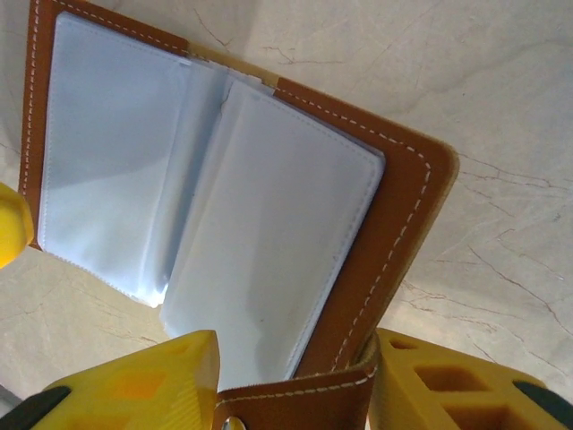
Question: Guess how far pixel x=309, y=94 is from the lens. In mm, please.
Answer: 108 millimetres

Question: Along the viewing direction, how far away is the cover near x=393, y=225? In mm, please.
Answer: 102 millimetres

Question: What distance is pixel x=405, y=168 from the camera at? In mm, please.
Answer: 99 millimetres

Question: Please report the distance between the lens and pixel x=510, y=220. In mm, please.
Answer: 102 millimetres

